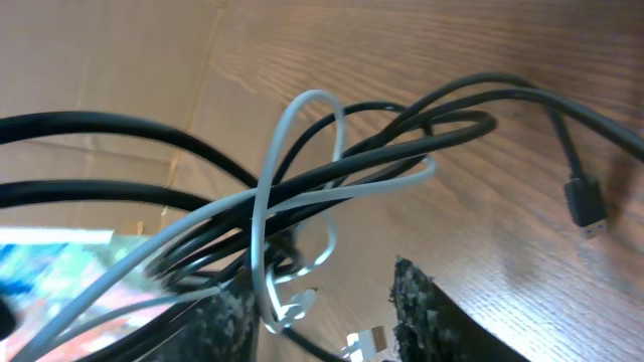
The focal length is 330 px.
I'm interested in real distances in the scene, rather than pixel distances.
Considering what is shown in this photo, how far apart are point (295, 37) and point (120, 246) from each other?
707mm

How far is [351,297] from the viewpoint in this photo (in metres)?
0.319

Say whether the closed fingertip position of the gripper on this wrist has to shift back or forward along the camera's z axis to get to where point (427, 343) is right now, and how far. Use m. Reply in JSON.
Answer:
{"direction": "back", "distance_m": 0.030}

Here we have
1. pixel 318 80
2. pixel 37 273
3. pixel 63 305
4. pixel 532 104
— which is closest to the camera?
pixel 532 104

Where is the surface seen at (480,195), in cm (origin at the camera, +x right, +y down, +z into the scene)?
(11.8, 1.2, 23.8)

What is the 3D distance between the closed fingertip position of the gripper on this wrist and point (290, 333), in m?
0.322

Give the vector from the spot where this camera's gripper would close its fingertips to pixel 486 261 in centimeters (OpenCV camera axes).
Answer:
(11.8, 2.3, 13.3)

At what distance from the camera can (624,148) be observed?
0.595ft

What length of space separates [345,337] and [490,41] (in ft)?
0.948

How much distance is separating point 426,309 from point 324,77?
1.196ft

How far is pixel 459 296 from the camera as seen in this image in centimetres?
24.0

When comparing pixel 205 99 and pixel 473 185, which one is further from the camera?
pixel 205 99

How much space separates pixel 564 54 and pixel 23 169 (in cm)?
87.7

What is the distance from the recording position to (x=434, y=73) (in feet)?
0.928

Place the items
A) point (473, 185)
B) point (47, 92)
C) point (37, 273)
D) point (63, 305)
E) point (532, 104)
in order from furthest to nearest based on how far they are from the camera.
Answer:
point (63, 305) → point (37, 273) → point (47, 92) → point (473, 185) → point (532, 104)

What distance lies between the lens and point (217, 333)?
0.062m

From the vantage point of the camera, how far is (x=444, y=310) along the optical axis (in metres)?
0.069

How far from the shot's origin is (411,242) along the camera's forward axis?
0.277m

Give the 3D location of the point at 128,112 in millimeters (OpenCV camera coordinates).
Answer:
(-415, -147, 705)

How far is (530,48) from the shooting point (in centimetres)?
22.5

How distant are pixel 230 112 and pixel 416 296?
57.8cm

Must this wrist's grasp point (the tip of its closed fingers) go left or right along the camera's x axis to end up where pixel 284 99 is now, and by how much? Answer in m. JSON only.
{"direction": "left", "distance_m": 0.049}

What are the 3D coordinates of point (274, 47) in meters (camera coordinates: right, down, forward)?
(-0.070, -0.207, 0.511)

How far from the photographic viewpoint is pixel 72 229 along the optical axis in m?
0.749

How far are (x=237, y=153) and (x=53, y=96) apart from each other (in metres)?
0.402

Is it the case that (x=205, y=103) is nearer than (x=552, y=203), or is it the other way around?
(x=552, y=203)

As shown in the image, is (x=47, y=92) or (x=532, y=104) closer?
(x=532, y=104)
